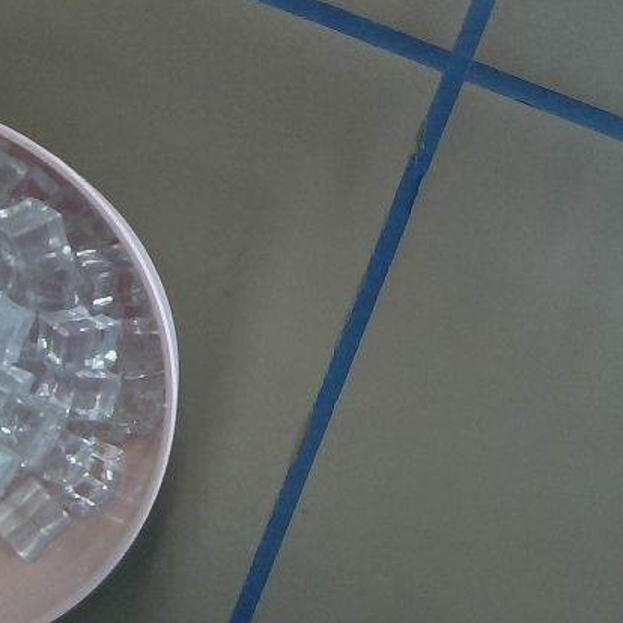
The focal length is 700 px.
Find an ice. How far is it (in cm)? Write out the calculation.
Position in the image: (24, 518)
Edge pixels: (5, 497), (50, 542)
Apparent size = sqrt((50 - 5)**2 + (542 - 497)**2) = 64 px
Actual size ~ 2.7 cm
Depth = focal length * actual size / apparent size = 700 * 2.7 / 64 = 29.5 cm
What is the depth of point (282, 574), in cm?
34.2
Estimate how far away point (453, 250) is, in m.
0.330
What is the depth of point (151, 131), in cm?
32.7
